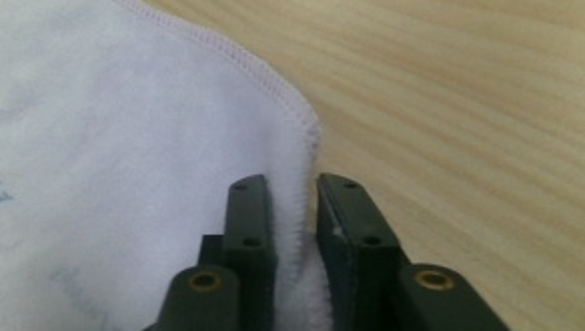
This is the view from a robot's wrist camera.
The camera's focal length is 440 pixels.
Measured from the camera, the point at <313, 9> is 15.7 centimetres away.
As the crow flies, the point at <179, 91> to the point at <237, 137> is 3.0 centimetres.
The z-distance from the camera to the point at <461, 189> is 11.9 centimetres.
Looking at the point at <509, 305> and the point at <179, 91>, the camera sits closer to the point at <509, 305>.
In this image, the depth of the point at <187, 139> is roughly 11.9 centimetres.
distance from the point at <143, 289> to the point at <461, 189> is roughly 8.5 centimetres
